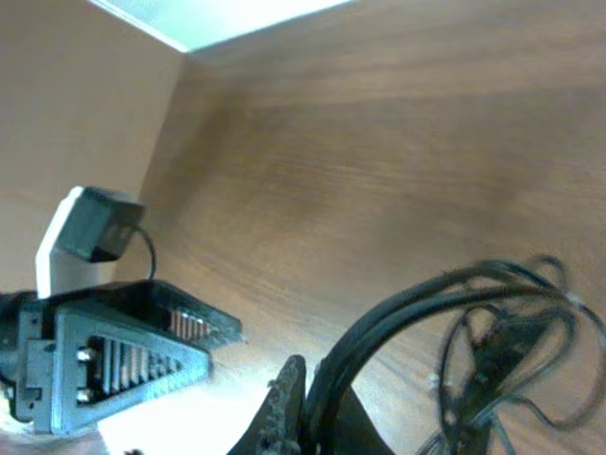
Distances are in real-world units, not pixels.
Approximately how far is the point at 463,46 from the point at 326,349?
33.6cm

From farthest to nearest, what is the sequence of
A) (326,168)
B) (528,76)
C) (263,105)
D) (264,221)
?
(263,105) → (264,221) → (326,168) → (528,76)

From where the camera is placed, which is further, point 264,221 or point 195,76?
point 195,76

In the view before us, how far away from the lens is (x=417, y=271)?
37.1 cm

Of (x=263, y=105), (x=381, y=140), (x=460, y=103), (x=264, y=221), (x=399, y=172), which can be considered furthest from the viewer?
(x=263, y=105)

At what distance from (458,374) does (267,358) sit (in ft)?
0.798

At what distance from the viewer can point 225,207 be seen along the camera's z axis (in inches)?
25.83

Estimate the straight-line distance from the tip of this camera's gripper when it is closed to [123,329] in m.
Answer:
0.155

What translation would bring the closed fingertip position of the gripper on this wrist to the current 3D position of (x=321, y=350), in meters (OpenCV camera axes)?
(0.017, 0.096, 0.339)

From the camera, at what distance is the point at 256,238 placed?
1.872 ft

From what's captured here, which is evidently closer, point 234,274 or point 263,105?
point 234,274

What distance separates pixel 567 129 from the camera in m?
0.305

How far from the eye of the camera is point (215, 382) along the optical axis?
558 millimetres

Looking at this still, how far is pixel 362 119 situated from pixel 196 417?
1.492 ft

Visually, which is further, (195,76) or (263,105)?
(195,76)

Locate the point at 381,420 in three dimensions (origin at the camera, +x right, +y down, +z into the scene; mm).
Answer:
(70, 171, 360)

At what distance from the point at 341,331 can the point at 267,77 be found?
439 millimetres

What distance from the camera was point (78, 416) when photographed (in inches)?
8.24

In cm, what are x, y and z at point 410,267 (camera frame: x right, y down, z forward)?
(10.1, 3.7, 37.8)

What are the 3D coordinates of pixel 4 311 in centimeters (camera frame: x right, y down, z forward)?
(-17.8, 5.0, 24.9)

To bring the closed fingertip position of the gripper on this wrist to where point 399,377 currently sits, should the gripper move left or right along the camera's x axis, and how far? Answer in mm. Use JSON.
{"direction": "right", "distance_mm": 82}

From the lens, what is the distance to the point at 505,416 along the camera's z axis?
0.945 ft

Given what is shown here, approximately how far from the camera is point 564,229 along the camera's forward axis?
0.950 ft

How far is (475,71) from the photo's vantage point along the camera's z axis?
37.9cm

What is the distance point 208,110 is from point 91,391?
26.10 inches

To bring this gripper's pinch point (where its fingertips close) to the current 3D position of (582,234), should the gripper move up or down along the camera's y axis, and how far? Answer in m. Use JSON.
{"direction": "up", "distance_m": 0.030}

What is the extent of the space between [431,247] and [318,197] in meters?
0.170
